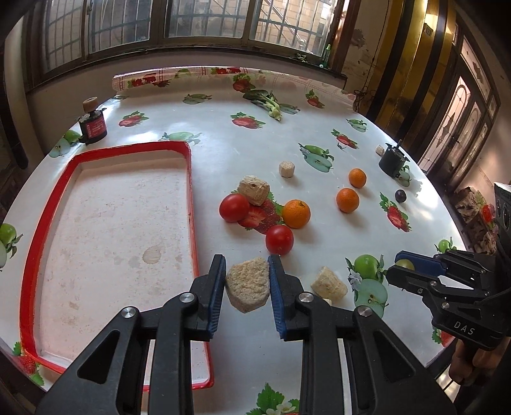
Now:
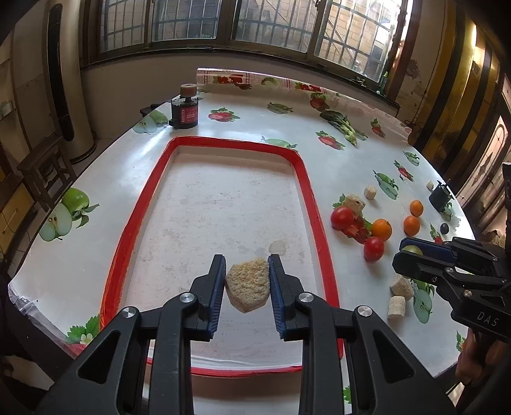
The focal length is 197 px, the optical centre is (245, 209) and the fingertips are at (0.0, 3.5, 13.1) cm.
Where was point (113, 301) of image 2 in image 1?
[28, 318]
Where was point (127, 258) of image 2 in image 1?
[34, 280]
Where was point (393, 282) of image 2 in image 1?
[313, 280]
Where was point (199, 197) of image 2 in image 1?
[89, 212]
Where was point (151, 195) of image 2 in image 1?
[51, 218]
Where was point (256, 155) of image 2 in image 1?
[150, 155]
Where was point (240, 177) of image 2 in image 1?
[128, 183]
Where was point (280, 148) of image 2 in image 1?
[173, 142]
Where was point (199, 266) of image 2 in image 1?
[82, 281]
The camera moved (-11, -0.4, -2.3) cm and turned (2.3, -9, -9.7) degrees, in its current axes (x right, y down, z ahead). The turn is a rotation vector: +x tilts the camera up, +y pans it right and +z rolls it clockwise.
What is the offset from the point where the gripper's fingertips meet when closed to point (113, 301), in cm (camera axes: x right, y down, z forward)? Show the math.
Match in image 1: (28, 318)
Lens distortion: too large to triangulate
Depth by eye: about 13.1 cm
Right of the camera: about -11.7 cm
Down from the camera: about 8.1 cm
Offset = (right, down, depth) - fingertips = (-11.7, 8.1, 13.1) - (0.0, 3.5, 13.1) = (-11.7, 4.6, 0.0) cm
Between the fingers? no
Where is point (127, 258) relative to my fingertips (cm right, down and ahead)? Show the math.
Match in image 1: (34, 280)
Lens distortion: too large to triangulate
Depth by eye: about 16.5 cm
Right of the camera: about -11.6 cm
Down from the camera: about 4.8 cm
Offset = (right, down, depth) - fingertips = (-11.6, 4.8, 16.5) - (0.0, 3.5, 13.1) = (-11.6, 1.3, 3.4) cm
Between the fingers? no
